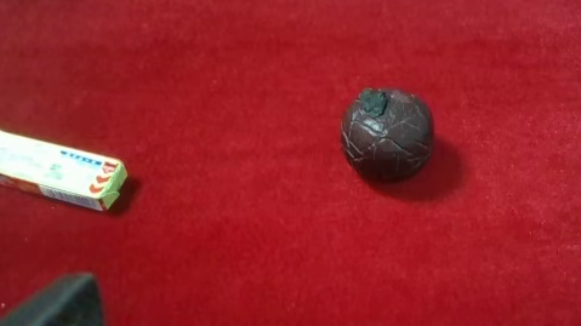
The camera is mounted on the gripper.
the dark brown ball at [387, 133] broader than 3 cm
Yes
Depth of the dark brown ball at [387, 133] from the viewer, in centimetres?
I'd estimate 43.5 cm.
